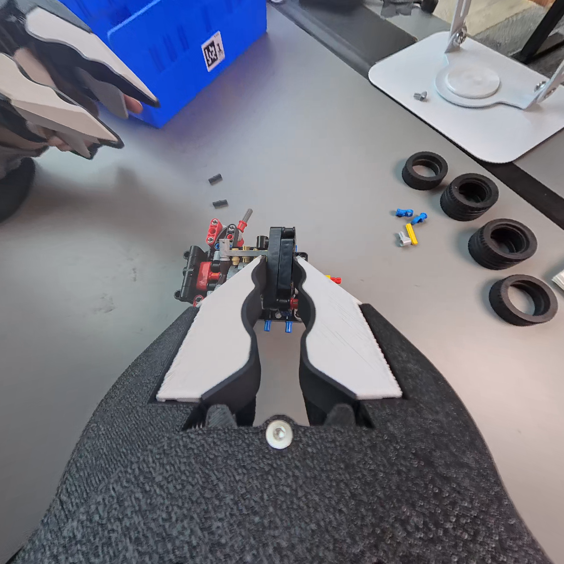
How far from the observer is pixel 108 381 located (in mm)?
213

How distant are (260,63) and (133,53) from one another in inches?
7.57

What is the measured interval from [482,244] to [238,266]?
216mm

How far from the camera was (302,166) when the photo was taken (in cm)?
28.6

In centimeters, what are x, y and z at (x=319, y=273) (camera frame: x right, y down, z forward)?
(1.9, -0.4, 11.6)

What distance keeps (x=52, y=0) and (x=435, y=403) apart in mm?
340

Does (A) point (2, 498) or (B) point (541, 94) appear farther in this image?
(B) point (541, 94)

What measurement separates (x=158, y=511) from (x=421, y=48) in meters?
0.53

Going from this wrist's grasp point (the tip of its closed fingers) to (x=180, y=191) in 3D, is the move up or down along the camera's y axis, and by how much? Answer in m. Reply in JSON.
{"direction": "up", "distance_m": 0.096}

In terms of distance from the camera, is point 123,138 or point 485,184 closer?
point 485,184

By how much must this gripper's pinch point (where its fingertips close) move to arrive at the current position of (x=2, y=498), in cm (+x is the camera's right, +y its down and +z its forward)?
(-21.9, 18.4, 3.3)

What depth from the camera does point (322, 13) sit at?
40.3cm

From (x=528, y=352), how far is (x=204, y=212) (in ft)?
1.09

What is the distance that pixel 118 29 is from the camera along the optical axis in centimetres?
23.1

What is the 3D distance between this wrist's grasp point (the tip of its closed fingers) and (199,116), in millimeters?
306

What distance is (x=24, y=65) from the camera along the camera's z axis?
0.607ft

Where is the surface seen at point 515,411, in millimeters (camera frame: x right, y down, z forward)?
(178, 99, 180)

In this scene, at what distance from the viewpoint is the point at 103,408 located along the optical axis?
0.06 metres

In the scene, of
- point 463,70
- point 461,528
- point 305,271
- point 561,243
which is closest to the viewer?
point 461,528

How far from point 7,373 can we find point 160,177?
0.829 feet

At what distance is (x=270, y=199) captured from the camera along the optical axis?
0.892 feet

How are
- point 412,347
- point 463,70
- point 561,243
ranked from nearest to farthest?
point 412,347
point 561,243
point 463,70

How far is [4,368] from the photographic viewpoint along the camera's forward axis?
0.22 meters

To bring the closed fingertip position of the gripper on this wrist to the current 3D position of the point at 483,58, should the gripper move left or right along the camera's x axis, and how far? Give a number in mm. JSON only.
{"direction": "right", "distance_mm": 272}

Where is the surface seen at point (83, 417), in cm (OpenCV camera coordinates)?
(-17.0, 11.6, 20.3)

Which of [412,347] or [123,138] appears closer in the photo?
[412,347]

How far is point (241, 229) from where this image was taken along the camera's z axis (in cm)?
19.4
